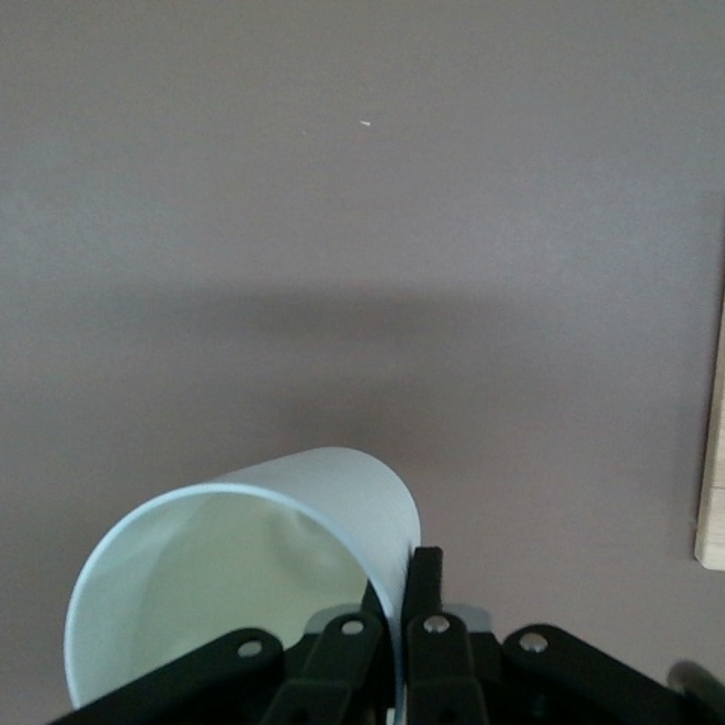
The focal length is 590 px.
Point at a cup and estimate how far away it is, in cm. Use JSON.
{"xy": [277, 542], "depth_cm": 19.8}
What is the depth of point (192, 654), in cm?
10.8
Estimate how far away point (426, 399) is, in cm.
38.4
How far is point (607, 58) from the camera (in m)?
0.347
